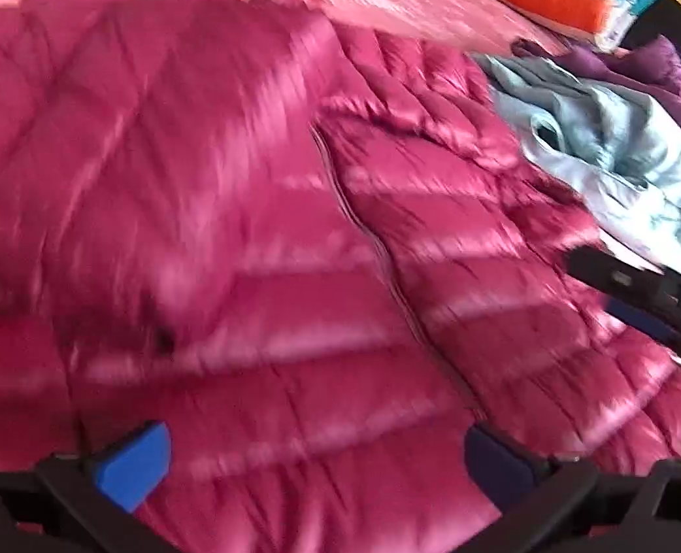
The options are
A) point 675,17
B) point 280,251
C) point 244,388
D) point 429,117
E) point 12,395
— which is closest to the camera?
point 12,395

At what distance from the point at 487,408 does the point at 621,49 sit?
137.5 cm

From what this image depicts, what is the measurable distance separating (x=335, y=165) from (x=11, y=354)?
0.214 meters

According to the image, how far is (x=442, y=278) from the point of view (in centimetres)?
27.2

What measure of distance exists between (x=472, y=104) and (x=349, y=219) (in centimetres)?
21.2

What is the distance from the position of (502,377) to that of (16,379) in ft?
0.731

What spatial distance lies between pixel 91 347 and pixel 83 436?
3.5 cm

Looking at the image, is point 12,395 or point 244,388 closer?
point 12,395

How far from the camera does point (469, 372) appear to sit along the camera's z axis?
0.765ft

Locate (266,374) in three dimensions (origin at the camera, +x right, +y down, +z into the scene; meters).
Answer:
(-0.029, 0.039, 0.189)

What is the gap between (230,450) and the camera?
0.161 meters

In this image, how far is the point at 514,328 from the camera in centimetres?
27.2

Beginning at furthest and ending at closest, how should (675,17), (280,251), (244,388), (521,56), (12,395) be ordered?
(675,17), (521,56), (280,251), (244,388), (12,395)

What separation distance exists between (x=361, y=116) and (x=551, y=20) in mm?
1170

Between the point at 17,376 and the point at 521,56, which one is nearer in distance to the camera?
the point at 17,376

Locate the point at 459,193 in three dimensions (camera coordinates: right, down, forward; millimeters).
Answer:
(84, -59, 339)

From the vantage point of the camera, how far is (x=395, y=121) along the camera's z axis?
340mm

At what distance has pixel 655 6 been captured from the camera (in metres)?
1.102

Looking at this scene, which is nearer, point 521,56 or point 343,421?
point 343,421

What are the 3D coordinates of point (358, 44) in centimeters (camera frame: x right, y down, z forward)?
(1.7, -20.4, 39.6)

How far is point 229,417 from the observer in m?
0.170

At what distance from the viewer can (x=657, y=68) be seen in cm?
47.1

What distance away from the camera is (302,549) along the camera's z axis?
146 mm
